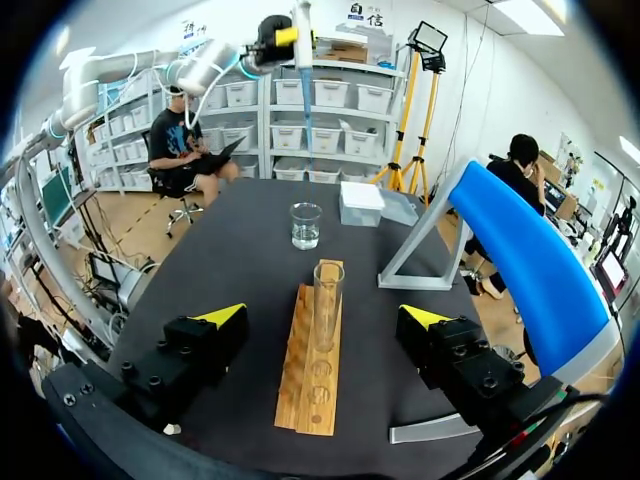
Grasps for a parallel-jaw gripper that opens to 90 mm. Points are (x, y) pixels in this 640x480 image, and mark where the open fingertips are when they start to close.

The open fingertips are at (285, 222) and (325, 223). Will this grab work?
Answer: Yes

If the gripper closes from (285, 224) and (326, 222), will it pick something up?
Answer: Yes

